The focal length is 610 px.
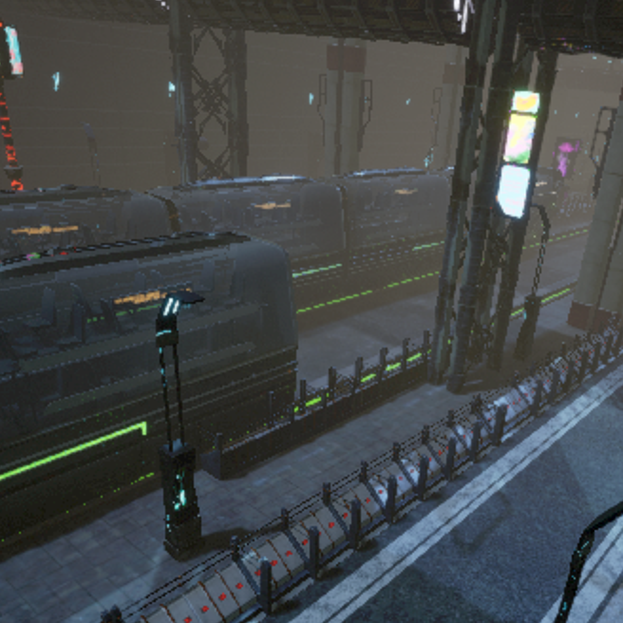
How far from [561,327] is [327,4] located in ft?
50.7

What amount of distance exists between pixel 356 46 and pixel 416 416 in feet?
69.0

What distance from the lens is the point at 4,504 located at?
12597 millimetres

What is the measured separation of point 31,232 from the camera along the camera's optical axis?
61.7 feet

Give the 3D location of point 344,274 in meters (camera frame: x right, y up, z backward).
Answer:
(1.69, 1.56, -28.53)

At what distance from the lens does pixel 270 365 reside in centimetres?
1670

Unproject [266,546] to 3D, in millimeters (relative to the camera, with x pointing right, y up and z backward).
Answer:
(-846, -4602, -11611)

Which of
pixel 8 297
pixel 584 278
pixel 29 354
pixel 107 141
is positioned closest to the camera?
pixel 29 354

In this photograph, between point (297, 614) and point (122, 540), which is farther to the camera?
point (122, 540)

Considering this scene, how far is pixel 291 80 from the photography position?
1834 inches

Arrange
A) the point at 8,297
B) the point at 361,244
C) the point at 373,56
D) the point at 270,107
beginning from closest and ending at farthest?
the point at 8,297, the point at 361,244, the point at 270,107, the point at 373,56

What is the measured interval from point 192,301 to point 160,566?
5.75m

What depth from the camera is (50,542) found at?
1282 cm

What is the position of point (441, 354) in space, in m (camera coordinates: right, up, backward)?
(4.32, -1.44, -19.54)

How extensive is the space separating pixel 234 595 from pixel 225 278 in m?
14.4

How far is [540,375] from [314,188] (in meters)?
13.6

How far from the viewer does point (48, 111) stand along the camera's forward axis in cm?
3598

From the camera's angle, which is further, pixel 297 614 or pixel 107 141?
pixel 107 141

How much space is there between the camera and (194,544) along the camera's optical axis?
12343 mm

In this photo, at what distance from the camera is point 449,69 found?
1569 inches

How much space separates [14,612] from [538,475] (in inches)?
472

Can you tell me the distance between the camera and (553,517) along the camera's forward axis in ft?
44.0
